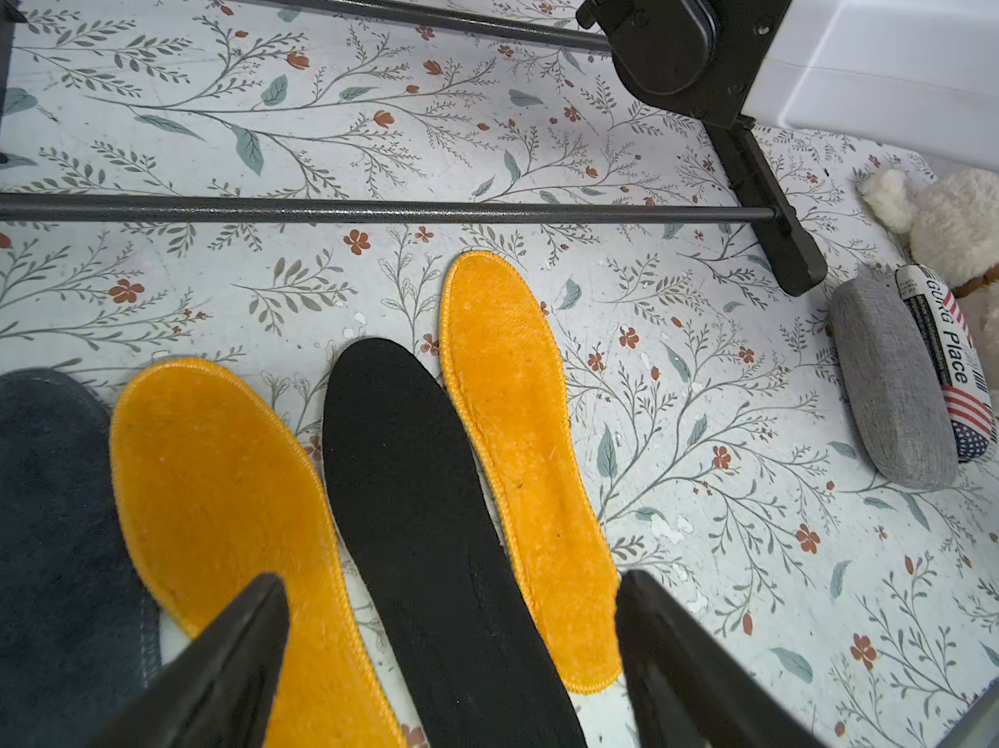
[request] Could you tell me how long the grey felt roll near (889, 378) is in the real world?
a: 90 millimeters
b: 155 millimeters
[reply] b: 155 millimeters
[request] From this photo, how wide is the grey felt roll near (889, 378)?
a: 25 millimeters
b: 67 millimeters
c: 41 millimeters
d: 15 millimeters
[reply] b: 67 millimeters
